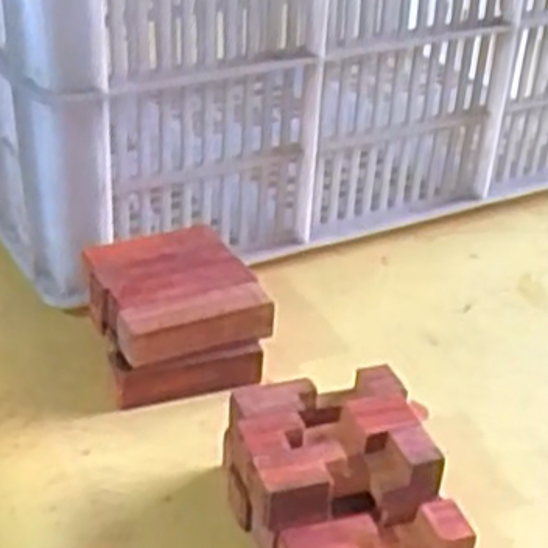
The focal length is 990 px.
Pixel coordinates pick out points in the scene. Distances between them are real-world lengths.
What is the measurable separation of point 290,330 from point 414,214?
5.89 inches

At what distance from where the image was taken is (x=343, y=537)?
0.387m

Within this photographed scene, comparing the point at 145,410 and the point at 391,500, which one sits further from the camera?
the point at 145,410

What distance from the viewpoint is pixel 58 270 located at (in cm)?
55.0

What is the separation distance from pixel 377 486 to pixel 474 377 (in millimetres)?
141

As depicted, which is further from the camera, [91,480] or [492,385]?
[492,385]

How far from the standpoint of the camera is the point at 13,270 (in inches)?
22.66

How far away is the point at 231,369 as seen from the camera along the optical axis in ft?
1.612

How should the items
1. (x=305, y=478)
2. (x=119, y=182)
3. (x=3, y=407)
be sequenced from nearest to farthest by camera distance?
1. (x=305, y=478)
2. (x=3, y=407)
3. (x=119, y=182)

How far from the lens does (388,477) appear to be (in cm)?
40.0

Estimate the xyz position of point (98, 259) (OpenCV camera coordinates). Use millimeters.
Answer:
(-92, -7, 513)

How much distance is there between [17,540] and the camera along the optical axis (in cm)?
40.5

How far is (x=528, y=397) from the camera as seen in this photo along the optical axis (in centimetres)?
50.3

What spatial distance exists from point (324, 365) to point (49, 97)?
20.0cm

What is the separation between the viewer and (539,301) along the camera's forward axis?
59.0 centimetres

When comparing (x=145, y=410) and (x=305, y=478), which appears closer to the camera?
(x=305, y=478)

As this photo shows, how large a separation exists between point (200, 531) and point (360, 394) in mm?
91

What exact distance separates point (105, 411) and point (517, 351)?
8.80 inches

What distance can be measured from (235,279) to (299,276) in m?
0.095

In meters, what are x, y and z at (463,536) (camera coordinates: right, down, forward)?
(0.075, 0.104, 0.394)

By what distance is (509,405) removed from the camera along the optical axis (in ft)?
1.637

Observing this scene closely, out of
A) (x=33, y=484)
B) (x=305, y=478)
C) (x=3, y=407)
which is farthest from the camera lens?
(x=3, y=407)

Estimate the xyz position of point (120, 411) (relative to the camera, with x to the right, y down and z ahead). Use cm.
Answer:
(-7.5, 6.8, 47.9)
